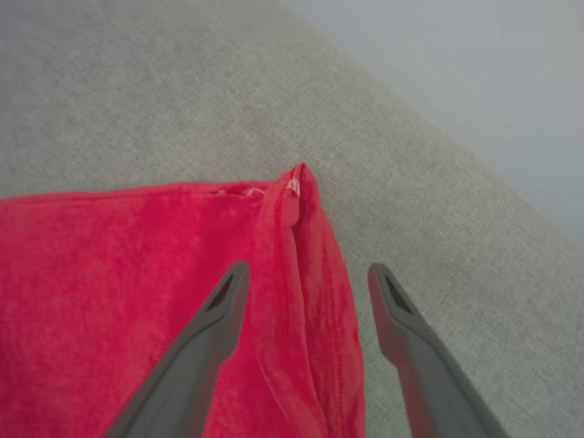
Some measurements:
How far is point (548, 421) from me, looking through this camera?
About 0.174m.
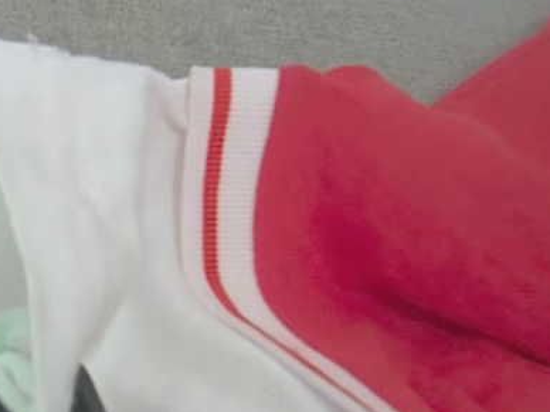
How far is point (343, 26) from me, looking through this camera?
About 0.241m.
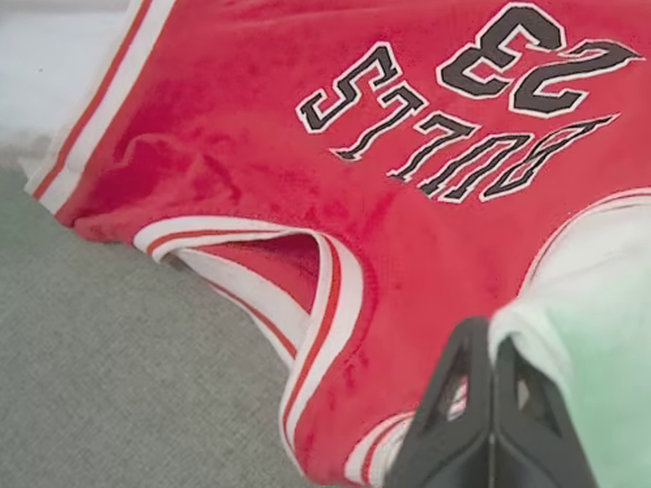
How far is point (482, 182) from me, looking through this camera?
About 0.270m.
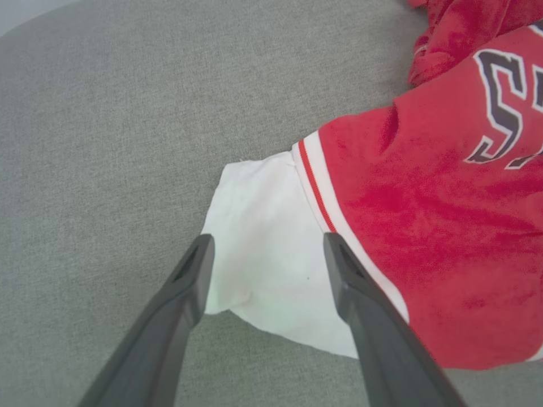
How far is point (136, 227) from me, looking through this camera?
About 0.189m.
